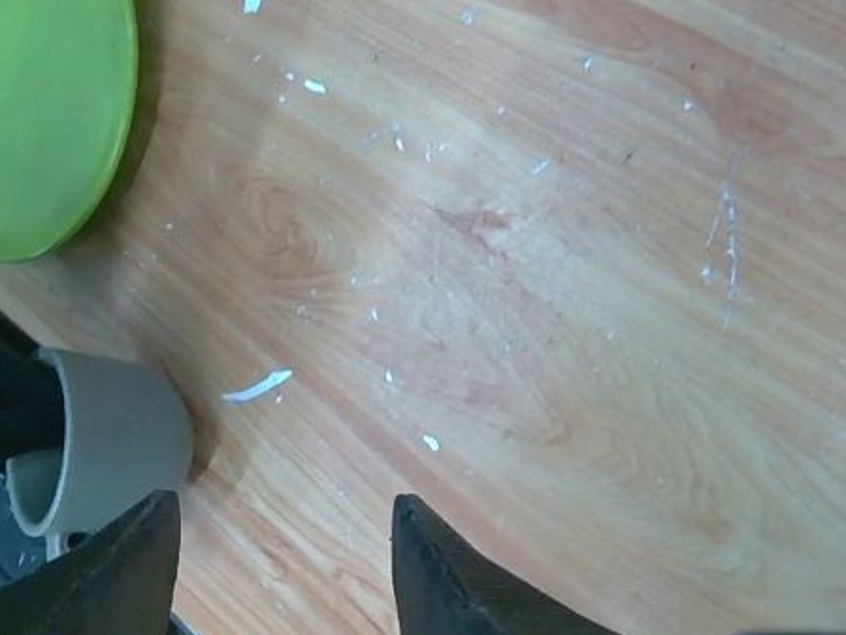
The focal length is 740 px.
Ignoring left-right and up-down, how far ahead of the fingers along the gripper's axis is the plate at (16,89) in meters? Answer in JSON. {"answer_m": 0.225}
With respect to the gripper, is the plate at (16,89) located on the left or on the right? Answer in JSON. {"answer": "left"}
